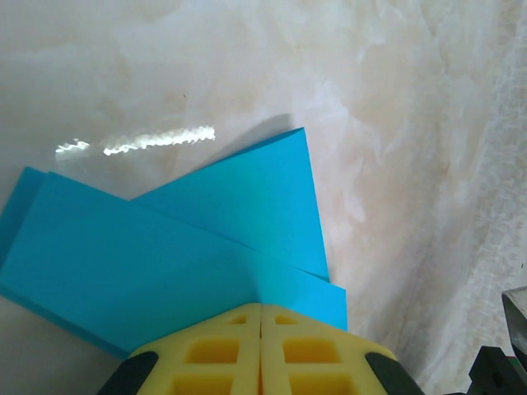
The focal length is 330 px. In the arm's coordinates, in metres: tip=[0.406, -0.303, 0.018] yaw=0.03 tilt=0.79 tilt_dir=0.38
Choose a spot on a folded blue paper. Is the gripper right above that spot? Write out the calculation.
Folded blue paper: pixel (164, 254)
Going straight down, the gripper lands at: (258, 317)
Gap right in the image ≈ -0.029 m
Gap up in the image ≈ 0.027 m
Image right, in the arm's axes = (cos(yaw), sin(yaw)) = (cos(0.03), sin(0.03)) = (1.000, 0.030)
Image up, in the arm's axes = (-sin(yaw), cos(yaw)) = (-0.030, 1.000)
Move = gap right × image right + gap up × image up = -0.029 × (1.000, 0.030) + 0.027 × (-0.030, 1.000) = (-0.030, 0.026) m
New position = tip + move = (0.406, -0.303) + (-0.030, 0.026) = (0.376, -0.277) m
Distance to move = √((-0.030)² + 0.026²) = 0.040 m
Lined up (within 0.02 m)? 0.040 ≥ 0.02, so no
